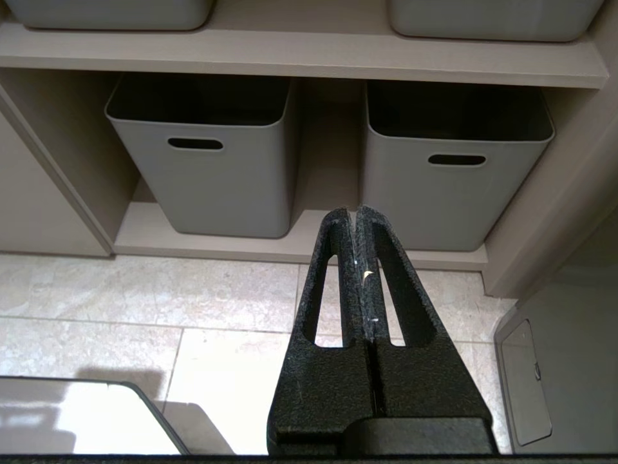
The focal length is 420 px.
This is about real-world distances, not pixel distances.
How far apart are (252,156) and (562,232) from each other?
0.46 meters

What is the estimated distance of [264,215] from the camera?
0.73m

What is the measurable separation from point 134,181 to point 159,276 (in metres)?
0.21

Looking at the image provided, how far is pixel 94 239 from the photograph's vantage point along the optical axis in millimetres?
750

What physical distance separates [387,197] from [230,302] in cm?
34.3

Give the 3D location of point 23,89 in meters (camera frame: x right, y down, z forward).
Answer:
(-0.360, -0.179, 0.529)

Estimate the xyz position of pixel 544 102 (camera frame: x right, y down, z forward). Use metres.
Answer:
(0.323, -0.178, 0.560)

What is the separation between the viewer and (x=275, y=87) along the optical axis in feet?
2.49

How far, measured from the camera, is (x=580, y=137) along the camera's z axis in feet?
1.60

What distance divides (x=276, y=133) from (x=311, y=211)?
0.28 metres

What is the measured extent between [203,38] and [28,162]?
1.034 feet

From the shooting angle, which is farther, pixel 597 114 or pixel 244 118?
pixel 244 118

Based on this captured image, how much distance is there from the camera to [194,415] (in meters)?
0.66

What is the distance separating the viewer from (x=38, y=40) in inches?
18.92

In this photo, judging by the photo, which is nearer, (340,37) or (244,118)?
(340,37)

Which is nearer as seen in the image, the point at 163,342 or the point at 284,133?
the point at 284,133

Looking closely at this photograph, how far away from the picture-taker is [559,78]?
0.44 metres

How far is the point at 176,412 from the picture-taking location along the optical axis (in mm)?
659

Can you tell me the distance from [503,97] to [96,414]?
2.350 feet

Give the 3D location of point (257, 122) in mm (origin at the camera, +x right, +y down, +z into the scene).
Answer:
(-102, -216, 822)

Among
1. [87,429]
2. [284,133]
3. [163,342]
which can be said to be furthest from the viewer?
[163,342]

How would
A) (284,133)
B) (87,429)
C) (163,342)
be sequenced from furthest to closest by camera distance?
(163,342), (284,133), (87,429)

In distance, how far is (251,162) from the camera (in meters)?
0.61
